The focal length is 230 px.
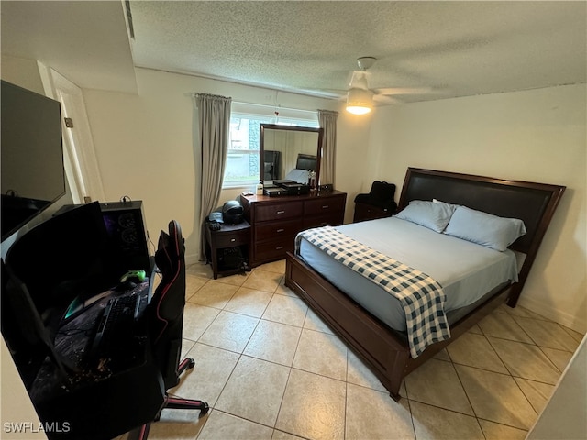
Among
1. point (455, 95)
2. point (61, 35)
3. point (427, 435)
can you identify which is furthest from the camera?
point (455, 95)

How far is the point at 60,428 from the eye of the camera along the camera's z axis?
0.92 m

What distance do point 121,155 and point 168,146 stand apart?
1.48 feet

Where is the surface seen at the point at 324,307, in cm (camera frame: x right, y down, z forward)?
(28, 79, 210)

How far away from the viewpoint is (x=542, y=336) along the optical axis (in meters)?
2.10

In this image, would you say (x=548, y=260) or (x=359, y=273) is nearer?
(x=359, y=273)

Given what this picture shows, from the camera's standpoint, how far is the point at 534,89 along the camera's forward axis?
225 cm

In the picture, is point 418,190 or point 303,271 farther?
point 418,190

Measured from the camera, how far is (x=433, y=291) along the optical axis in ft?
5.11

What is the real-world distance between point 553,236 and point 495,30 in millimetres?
2102

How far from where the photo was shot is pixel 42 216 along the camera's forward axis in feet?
4.34

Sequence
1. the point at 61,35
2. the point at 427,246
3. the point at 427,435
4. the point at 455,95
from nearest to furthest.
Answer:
the point at 61,35 < the point at 427,435 < the point at 427,246 < the point at 455,95

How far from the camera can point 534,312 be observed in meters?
2.40

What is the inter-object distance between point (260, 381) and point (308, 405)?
35 centimetres

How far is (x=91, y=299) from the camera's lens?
4.36 feet

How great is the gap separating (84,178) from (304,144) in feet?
8.32

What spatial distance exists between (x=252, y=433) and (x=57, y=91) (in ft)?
8.15

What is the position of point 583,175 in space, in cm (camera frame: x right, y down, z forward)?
(257, -39, 205)

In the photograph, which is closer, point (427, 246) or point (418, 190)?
point (427, 246)

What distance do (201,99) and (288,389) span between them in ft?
9.20

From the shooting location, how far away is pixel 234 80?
104 inches

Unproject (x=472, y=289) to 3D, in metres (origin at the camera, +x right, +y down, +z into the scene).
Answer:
(1.42, 0.55, 1.83)

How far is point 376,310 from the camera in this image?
1652 mm
